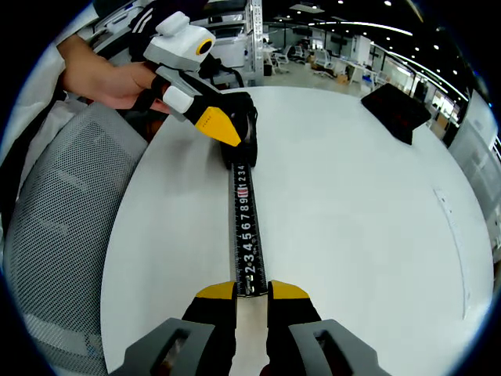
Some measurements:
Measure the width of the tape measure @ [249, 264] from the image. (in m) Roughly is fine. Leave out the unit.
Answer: 0.02
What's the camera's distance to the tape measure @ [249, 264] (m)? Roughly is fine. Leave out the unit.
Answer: 0.12
